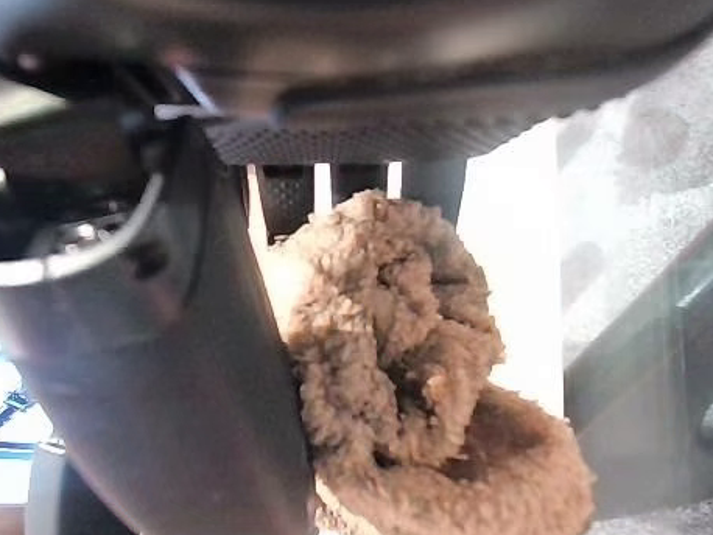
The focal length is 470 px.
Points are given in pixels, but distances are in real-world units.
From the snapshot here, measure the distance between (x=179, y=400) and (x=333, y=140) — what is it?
0.04m

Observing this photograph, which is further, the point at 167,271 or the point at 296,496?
the point at 296,496

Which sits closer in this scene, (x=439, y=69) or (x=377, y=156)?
(x=439, y=69)

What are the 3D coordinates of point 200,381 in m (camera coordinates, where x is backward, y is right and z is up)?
(-0.063, -0.022, -0.016)

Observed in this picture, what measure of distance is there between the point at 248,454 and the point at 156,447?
0.01m

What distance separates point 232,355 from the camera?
0.216ft

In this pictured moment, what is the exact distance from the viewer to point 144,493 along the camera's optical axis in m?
0.07

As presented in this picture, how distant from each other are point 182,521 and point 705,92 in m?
0.80

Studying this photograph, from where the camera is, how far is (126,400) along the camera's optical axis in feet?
0.20

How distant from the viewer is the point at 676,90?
69.7cm

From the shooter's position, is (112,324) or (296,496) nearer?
(112,324)

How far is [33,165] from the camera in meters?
0.05

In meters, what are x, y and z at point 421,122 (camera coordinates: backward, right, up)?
(-0.068, 0.009, 0.020)

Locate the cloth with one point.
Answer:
[414,386]

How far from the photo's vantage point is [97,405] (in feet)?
0.20

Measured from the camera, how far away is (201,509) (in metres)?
0.07

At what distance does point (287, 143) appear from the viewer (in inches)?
2.89
